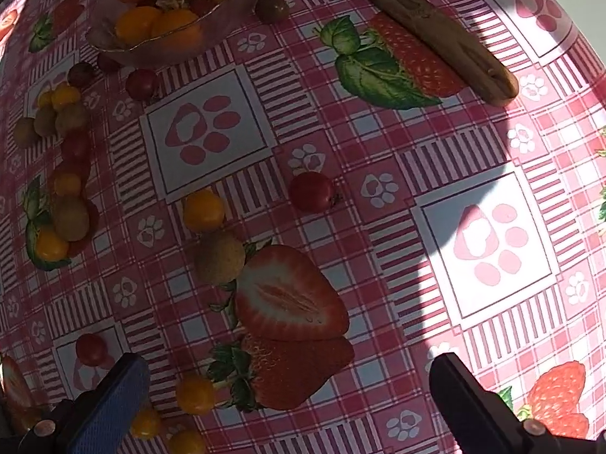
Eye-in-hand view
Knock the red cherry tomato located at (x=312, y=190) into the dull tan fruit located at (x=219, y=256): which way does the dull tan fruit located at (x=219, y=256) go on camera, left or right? left
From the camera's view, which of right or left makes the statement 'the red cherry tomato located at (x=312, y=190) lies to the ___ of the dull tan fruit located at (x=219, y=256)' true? right
